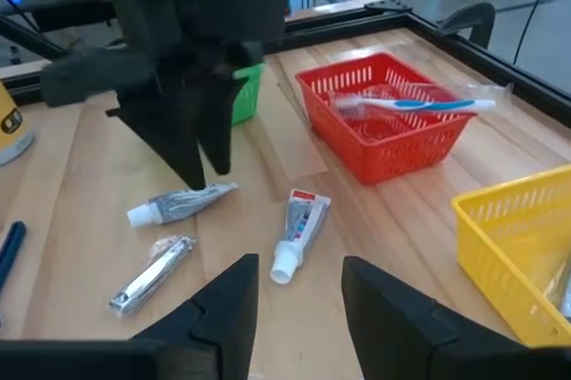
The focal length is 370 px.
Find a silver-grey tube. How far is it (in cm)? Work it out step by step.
Position in the image: (180, 204)
Edge pixels: (128, 218), (225, 194)
Apparent size = √((225 − 128)² + (218 − 194)²) = 100 px
Physical size ≈ 8.7 cm
Depth = focal length × physical size / apparent size = 370 × 8.7 / 100 = 32.2 cm
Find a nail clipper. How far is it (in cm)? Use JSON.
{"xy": [153, 275], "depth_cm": 27.8}
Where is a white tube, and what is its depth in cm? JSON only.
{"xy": [299, 231], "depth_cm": 28.5}
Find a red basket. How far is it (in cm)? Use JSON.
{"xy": [389, 118], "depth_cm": 36.5}
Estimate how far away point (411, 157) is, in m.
0.328
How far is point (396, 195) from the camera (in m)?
0.329
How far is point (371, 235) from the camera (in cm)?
29.8
